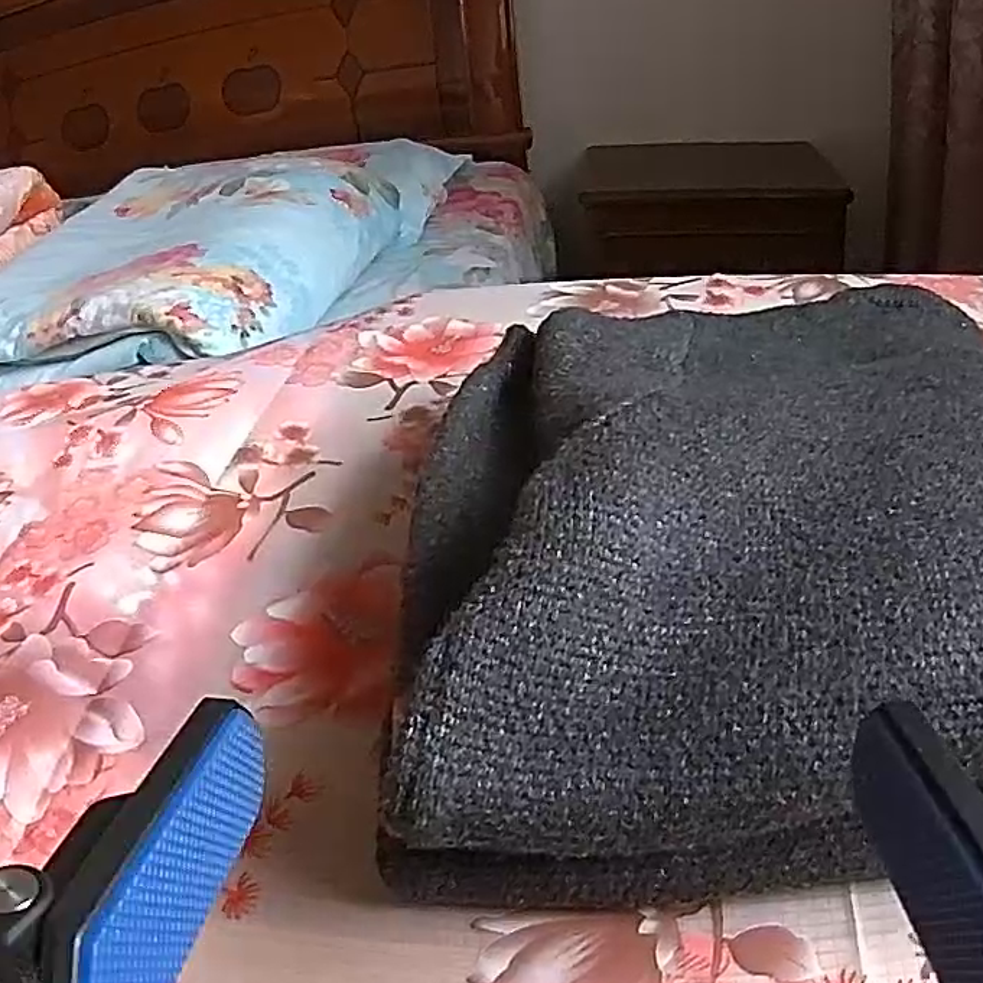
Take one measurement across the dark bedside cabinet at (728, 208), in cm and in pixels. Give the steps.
Physical size ≈ 48.2 cm
Edge pixels: (573, 211), (849, 206)
Apparent size = √((849 - 573)² + (211 - 206)²) = 276 px
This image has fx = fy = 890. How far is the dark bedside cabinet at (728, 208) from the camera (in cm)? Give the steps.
Distance = focal length × physical size / apparent size = 890 × 48.2 / 276 = 155.4 cm
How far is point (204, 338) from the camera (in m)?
0.791
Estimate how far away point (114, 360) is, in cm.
81.7
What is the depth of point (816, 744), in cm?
14.6
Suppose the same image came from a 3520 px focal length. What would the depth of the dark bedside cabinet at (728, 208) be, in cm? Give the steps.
Distance = focal length × physical size / apparent size = 3520 × 48.2 / 276 = 614.7 cm
